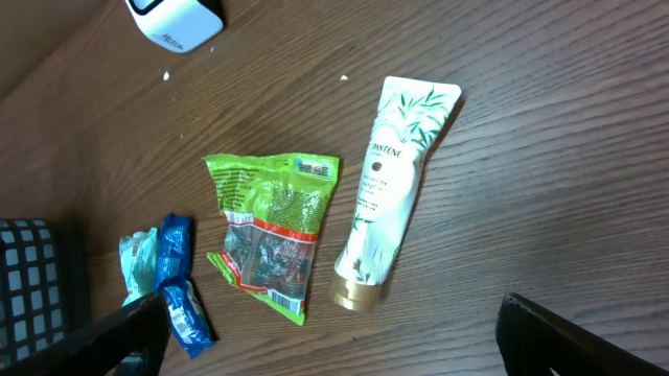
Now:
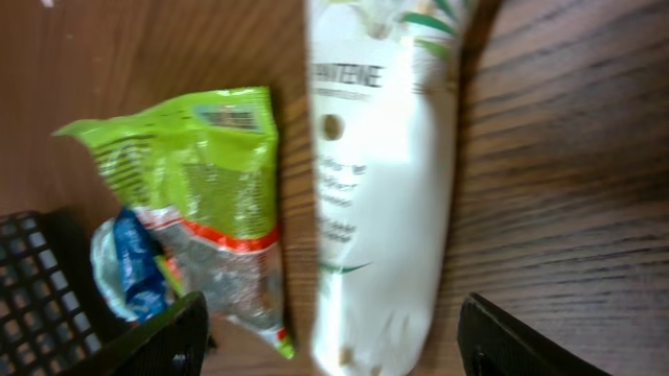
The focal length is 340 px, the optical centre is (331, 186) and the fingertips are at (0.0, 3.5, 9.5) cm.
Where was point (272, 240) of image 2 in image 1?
[316, 238]
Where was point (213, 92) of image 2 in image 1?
[310, 154]
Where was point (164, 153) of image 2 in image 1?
[262, 180]
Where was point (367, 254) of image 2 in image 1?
[379, 217]
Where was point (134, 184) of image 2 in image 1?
[231, 196]
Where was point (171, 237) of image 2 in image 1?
[242, 234]
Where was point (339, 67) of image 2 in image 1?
[384, 146]
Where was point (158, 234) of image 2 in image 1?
[234, 230]
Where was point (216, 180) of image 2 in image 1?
[294, 198]
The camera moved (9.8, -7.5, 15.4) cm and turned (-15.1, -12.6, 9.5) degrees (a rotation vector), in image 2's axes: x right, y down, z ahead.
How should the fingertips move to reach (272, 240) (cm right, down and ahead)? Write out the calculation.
Same point in image 1: (316, 238)
Lens distortion: small
Without the rotation = (316, 238) rotated by (15.1, 12.6, -9.5) degrees = (393, 143)
Shift in x = 393 - 272 = 121 px
Pixels from centre = 393 - 331 = 62 px
Depth = (focal length × move right - pixels from centre × move ahead) / shift = (340 × 9.8 - 62 × 15.4) / 121 = (3332 - 954.8) / 121 = 2377.2 / 121 = 19.6 cm
Right of the camera = (x - centre x) × depth / focal length = (272 - 331) × 19.6 / 340 = -3.4 cm
Down from the camera = (y - centre y) × depth / focal length = (240 - 186) × 19.6 / 340 = 3.1 cm
From the fingertips = (right, down, depth) - fingertips = (-3.4, 3.1, 19.6) - (0.0, 3.5, 9.5) = (-3.4, -0.4, 10.1) cm
Between the fingers? no
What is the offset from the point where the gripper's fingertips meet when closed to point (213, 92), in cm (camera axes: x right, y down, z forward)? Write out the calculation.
Same point in image 1: (310, 154)
Lens distortion: small
Without the rotation = (310, 154) rotated by (15.1, 12.6, -9.5) degrees = (373, 56)
Shift in x = 373 - 213 = 160 px
Pixels from centre = 373 - 331 = 42 px
Depth = (focal length × move right - pixels from centre × move ahead) / shift = (340 × 9.8 - 42 × 15.4) / 160 = (3332 - 646.8) / 160 = 2685.2 / 160 = 16.8 cm
Right of the camera = (x - centre x) × depth / focal length = (213 - 331) × 16.8 / 340 = -5.8 cm
Down from the camera = (y - centre y) × depth / focal length = (92 - 186) × 16.8 / 340 = -4.6 cm
From the fingertips = (right, down, depth) - fingertips = (-5.8, -4.6, 16.8) - (0.0, 3.5, 9.5) = (-5.8, -8.1, 7.3) cm
Between the fingers? no
